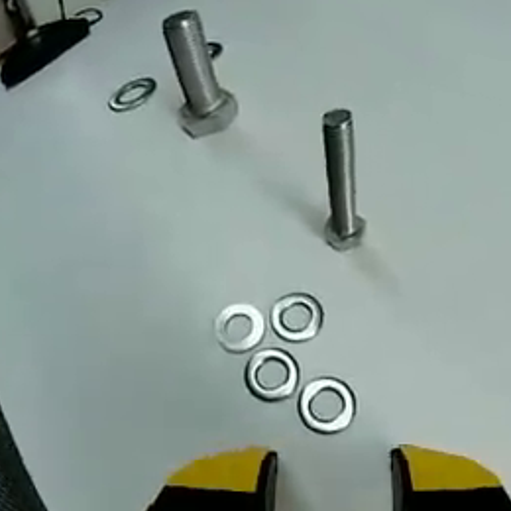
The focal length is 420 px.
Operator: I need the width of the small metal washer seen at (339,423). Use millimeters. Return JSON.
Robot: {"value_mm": 19}
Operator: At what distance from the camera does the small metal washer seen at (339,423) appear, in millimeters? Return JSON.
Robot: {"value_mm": 130}
